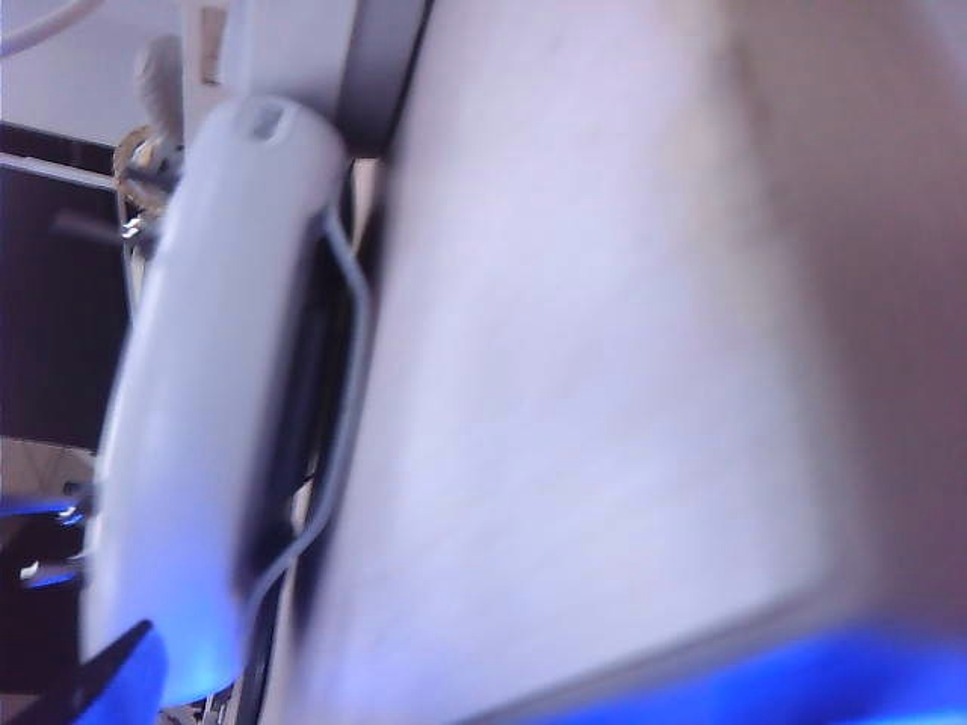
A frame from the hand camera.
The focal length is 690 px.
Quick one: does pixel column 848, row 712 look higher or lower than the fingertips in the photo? lower
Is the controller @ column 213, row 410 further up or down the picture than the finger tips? up
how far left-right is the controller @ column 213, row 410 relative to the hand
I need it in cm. left by 6.1 cm
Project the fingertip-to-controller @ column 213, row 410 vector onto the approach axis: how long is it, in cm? approximately 7.4 cm
